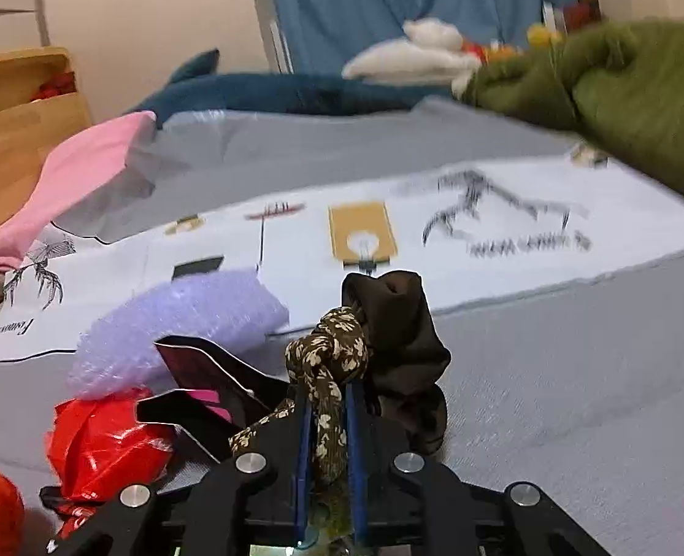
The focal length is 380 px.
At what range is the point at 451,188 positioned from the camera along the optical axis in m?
0.43

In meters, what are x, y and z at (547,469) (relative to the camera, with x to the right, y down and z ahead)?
(0.094, 0.084, 0.135)

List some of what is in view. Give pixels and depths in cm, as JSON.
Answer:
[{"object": "brown patterned cloth", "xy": [329, 352], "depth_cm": 11.4}]

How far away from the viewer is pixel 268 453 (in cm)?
7.8

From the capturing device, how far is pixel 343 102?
38.31 inches

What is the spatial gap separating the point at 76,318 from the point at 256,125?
2.343 feet

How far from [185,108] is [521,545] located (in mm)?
1063

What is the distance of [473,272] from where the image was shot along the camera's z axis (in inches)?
11.16

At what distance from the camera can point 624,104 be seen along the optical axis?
1.461 ft

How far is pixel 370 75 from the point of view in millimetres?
1278

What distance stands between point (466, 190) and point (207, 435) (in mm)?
382

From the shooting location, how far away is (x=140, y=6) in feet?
2.88

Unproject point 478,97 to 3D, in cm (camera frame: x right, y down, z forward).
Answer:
(35.9, -47.8, 86.5)

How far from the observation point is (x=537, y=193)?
0.40 m

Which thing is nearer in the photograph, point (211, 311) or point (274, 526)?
point (274, 526)

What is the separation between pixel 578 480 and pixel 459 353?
10.4 cm

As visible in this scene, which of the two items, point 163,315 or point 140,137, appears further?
point 140,137

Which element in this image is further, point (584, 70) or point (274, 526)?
point (584, 70)
